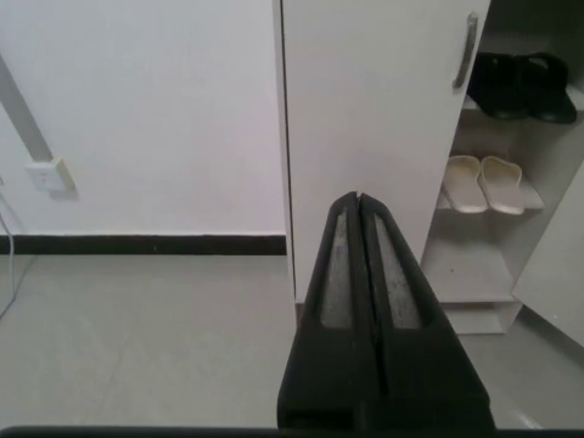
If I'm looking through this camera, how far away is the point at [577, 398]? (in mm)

Approximately 779 millimeters.

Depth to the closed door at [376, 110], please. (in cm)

Approximately 51.3 centimeters.

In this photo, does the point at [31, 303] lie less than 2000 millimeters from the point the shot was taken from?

Yes.

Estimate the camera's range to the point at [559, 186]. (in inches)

Approximately 25.7 inches.

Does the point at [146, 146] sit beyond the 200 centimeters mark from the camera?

No.

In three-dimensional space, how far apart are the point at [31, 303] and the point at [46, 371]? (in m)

Approximately 0.209 meters.

